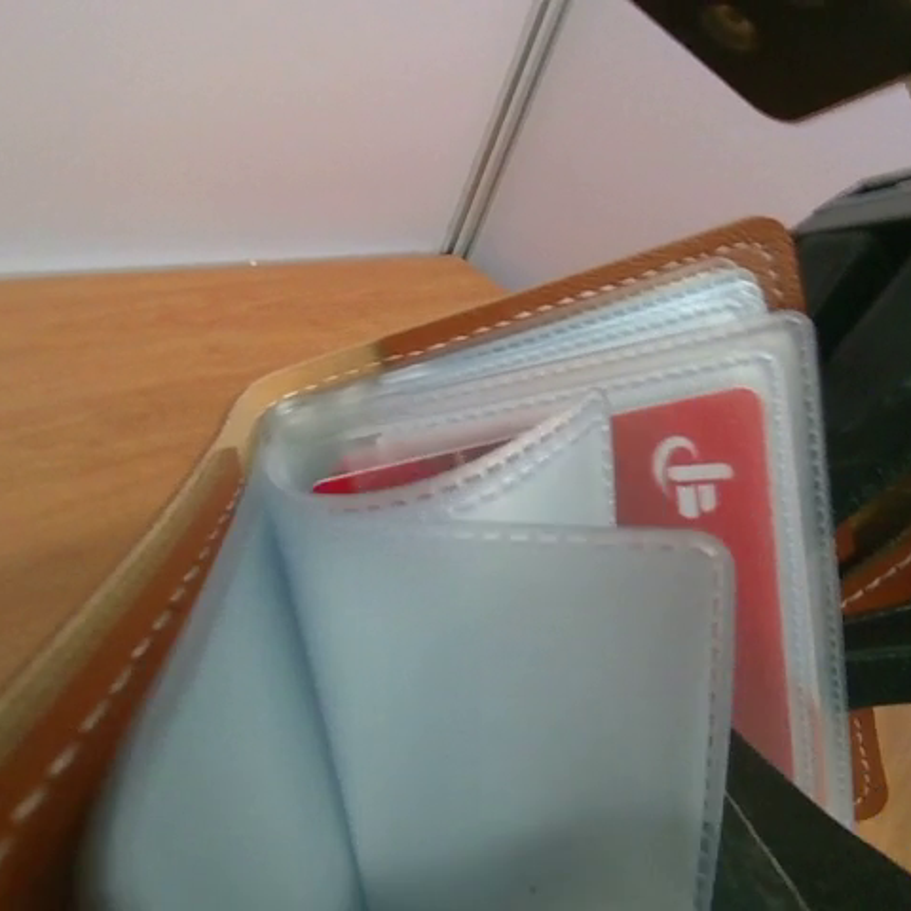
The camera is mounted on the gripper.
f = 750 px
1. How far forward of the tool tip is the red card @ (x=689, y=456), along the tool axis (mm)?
6 mm
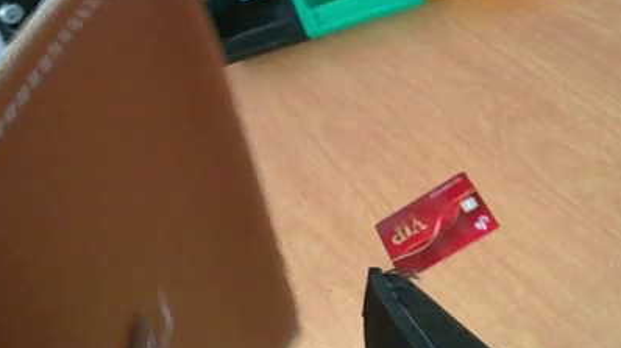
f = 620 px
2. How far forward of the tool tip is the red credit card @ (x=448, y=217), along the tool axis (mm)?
313 mm
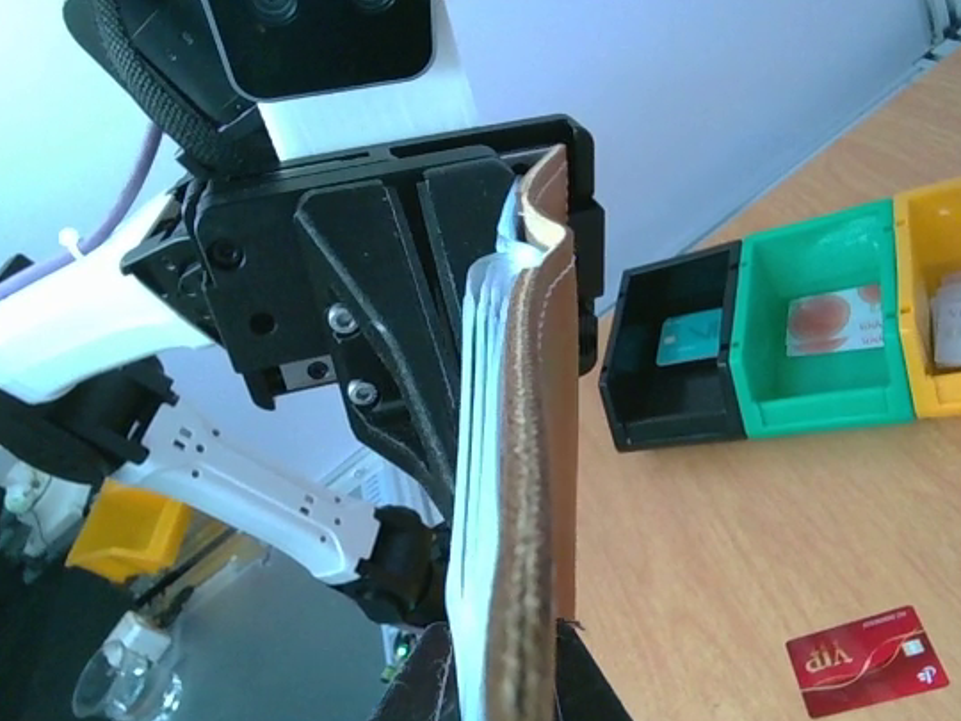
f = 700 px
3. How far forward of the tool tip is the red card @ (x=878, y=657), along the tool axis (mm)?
265 mm
